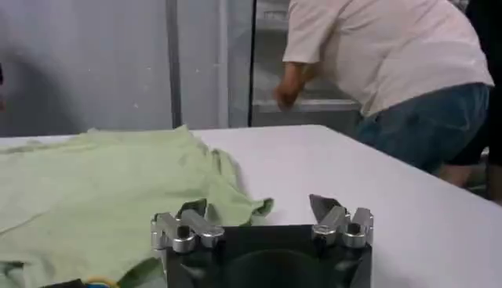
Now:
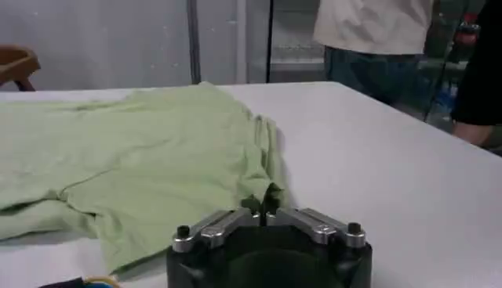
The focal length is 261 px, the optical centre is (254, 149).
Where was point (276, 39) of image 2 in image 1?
[257, 81]
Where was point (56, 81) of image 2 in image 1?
[25, 124]
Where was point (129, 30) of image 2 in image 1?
[108, 73]
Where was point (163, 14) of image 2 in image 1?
[144, 58]
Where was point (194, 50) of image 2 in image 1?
[175, 92]
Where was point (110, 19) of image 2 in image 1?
[88, 62]
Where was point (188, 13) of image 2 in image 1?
[170, 57]
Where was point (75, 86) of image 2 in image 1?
[46, 129]
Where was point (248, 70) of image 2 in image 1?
[230, 111]
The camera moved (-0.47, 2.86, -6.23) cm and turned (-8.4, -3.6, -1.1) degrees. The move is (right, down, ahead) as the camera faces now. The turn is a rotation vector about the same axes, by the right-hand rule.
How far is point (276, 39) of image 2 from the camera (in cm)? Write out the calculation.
Match in image 1: (257, 81)
Lens distortion: small
Corrected for the turn = (257, 81) rotated by (8.4, 3.6, 1.1) degrees = (276, 38)
Shift in y = 38 − 39 = -1 px, too small to triangulate
Depth by eye ≈ 161.1 cm
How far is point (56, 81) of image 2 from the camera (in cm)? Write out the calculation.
Match in image 1: (25, 124)
Lens distortion: small
Corrected for the turn = (25, 124) rotated by (8.4, 3.6, 1.1) degrees = (48, 83)
Shift in x = 48 − 56 = -8 px, too small to triangulate
Depth by eye ≈ 162.6 cm
